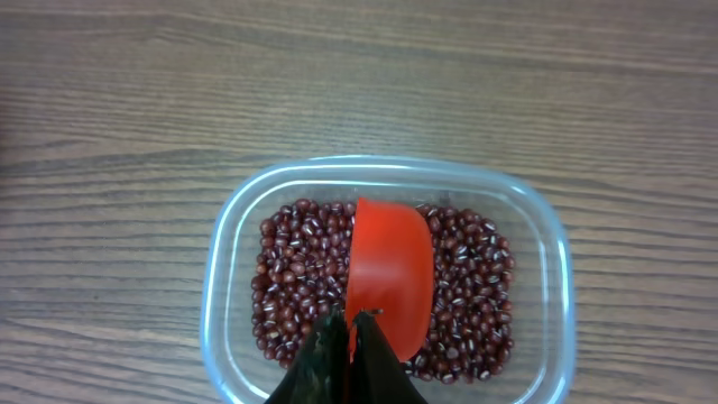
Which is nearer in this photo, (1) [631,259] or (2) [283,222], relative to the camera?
(2) [283,222]

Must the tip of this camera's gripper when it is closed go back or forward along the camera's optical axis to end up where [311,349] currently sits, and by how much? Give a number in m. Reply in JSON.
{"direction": "back", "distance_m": 0.023}

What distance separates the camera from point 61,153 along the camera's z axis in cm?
24.7

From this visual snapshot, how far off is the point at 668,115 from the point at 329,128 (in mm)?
231

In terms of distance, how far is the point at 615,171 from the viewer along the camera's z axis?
23.9cm

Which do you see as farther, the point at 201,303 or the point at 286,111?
the point at 286,111

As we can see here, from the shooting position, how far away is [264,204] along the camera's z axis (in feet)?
0.580

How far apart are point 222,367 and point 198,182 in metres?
0.131

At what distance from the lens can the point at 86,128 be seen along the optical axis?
25.1 cm

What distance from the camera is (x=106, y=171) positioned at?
0.244 m

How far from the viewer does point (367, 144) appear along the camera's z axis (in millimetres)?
245

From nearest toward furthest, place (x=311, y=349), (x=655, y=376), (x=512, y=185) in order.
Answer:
(x=311, y=349) → (x=512, y=185) → (x=655, y=376)

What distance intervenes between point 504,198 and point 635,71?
0.583 ft

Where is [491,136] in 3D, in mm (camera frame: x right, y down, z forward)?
(91, -43, 245)

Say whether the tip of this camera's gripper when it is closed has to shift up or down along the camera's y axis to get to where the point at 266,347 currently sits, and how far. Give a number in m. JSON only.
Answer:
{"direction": "down", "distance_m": 0.040}

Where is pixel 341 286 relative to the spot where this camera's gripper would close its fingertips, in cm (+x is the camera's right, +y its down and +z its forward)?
(-0.8, 1.2, 10.3)

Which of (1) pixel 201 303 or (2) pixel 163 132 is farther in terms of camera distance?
(2) pixel 163 132

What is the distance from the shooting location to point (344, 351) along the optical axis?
0.257 feet

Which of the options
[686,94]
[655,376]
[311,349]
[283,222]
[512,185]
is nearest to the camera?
[311,349]

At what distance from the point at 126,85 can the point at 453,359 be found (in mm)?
277

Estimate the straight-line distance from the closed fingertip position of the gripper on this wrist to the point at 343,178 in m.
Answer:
0.086

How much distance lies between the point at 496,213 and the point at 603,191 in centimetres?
10.5

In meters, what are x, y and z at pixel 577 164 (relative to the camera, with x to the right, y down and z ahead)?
(0.147, -0.024, 0.240)

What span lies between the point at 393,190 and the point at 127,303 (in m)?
0.183

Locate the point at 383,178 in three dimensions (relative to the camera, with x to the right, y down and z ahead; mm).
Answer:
(12, -10, 168)

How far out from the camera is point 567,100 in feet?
0.817

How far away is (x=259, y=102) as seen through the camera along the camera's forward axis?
25.2 centimetres
